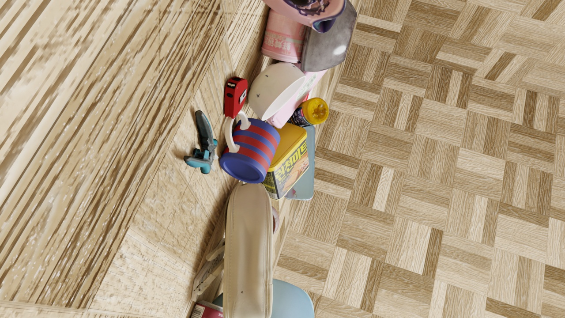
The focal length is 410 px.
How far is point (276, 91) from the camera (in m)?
0.64
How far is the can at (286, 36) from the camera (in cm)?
64.9
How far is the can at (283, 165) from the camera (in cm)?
83.8
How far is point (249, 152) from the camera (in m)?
0.59
